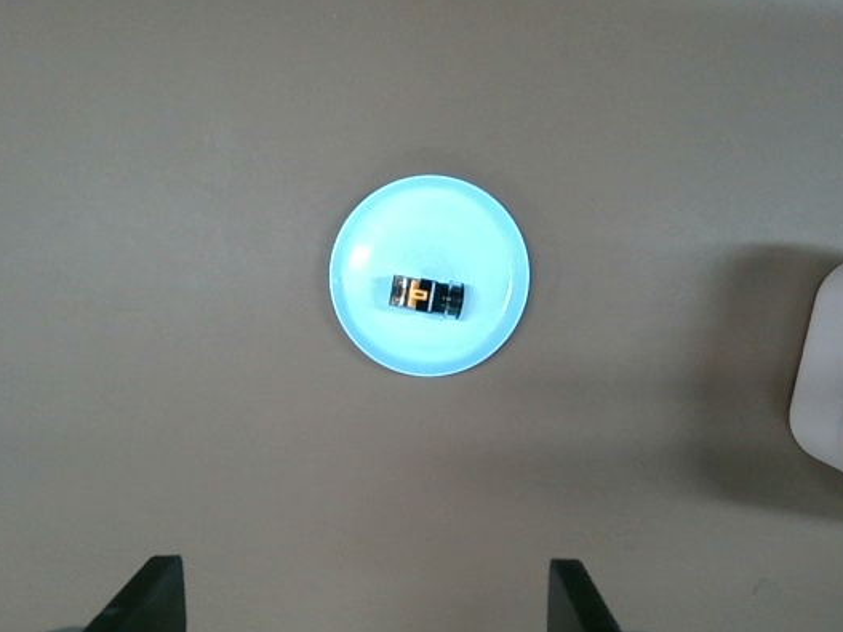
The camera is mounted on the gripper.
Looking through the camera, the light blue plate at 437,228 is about 58.4cm away.
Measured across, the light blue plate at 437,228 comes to 18.6cm.
